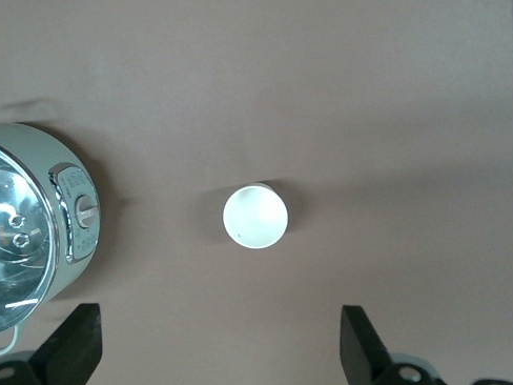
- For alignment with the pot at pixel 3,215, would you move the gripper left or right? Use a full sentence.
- With the gripper as reference, the pot at pixel 3,215 sits to the left.
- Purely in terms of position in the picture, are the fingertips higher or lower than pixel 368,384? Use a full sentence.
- The fingertips are higher in the picture.
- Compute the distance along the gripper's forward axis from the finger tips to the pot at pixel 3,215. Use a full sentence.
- Looking down the gripper's axis, the fingertips are behind the pot at pixel 3,215 by 339 millimeters.
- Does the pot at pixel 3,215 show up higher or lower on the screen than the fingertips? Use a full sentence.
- The pot at pixel 3,215 is higher in the image.
